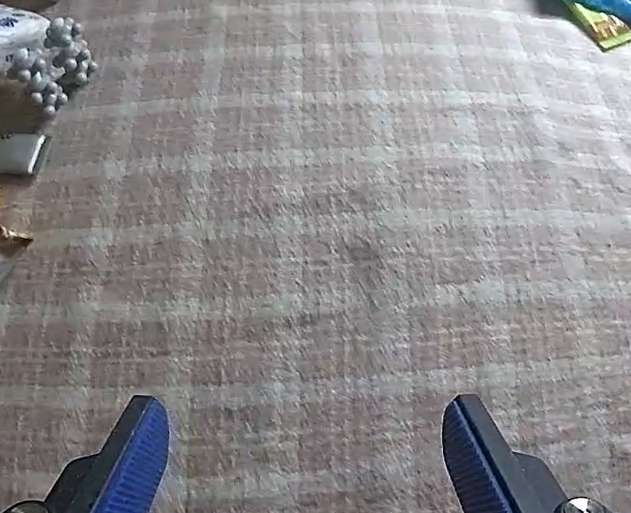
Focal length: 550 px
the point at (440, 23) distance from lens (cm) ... 32
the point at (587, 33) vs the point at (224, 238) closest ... point at (224, 238)
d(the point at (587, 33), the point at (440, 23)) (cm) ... 11
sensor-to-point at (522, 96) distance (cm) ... 30
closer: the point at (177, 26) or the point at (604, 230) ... point at (604, 230)
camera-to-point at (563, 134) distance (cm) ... 29
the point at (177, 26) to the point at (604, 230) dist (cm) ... 27
